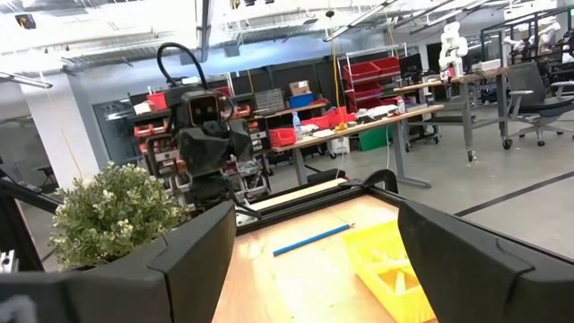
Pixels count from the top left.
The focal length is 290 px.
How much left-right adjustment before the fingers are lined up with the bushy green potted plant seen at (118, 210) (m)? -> Left by 0.265 meters
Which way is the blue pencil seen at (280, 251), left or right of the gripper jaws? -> Left
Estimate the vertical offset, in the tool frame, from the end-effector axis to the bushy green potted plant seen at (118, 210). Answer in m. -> Down by 0.162 meters
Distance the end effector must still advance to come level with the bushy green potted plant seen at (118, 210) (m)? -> About 0.279 meters
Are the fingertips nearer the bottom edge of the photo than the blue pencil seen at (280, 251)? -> No
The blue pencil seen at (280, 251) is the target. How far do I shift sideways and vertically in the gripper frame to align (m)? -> Left by 0.027 meters / down by 0.286 meters
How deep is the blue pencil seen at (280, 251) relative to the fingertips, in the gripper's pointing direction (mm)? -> About 345 millimeters
